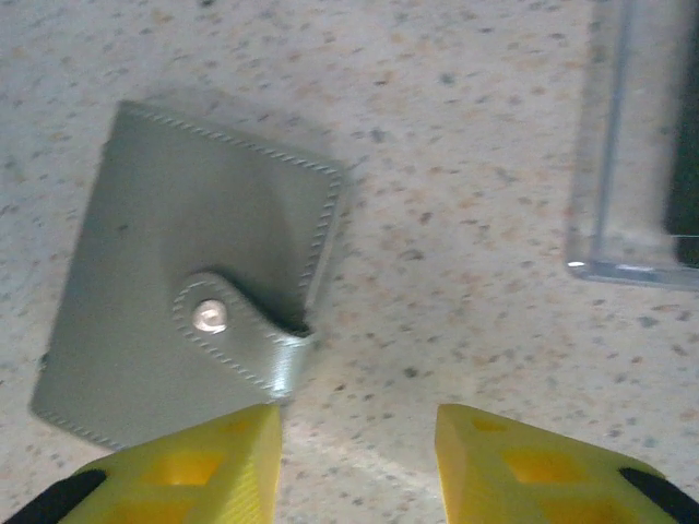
The remaining forward travel before the fingers are even with the grey card holder located at [182, 328] is 4 cm.
To line up with the grey card holder located at [182, 328], the gripper must shift left.
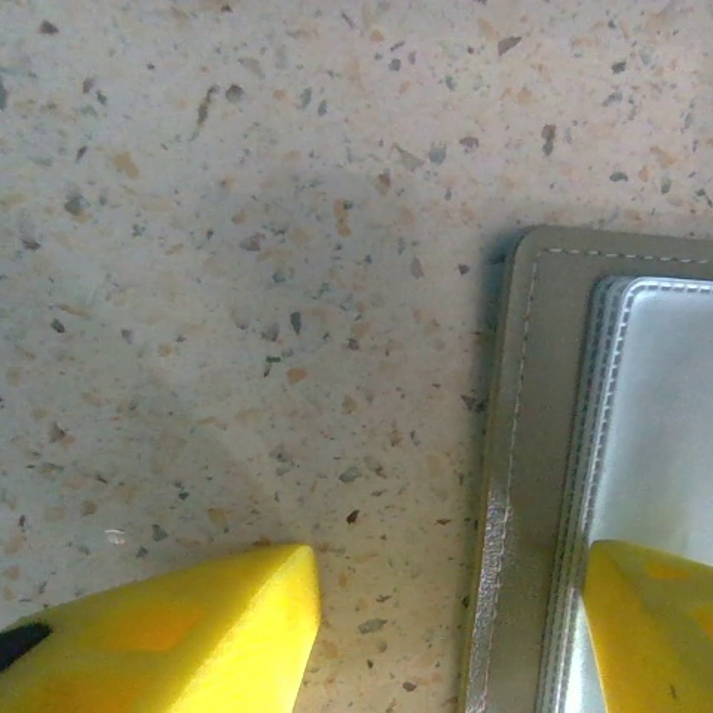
The remaining forward travel before the fingers are even with the grey card holder located at [612, 320] is 1 cm.
To line up with the grey card holder located at [612, 320], the gripper must shift right.
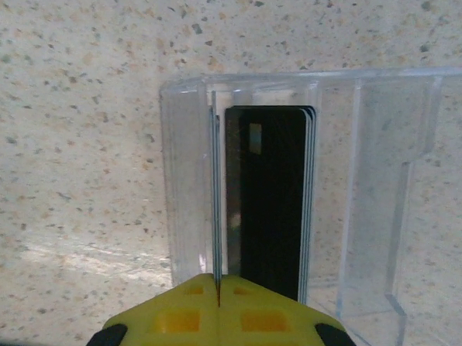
The remaining forward travel before the fingers are even with the box located at [378, 114] is 7 cm.
To line up with the thin credit card located at [270, 139], the gripper must shift right.
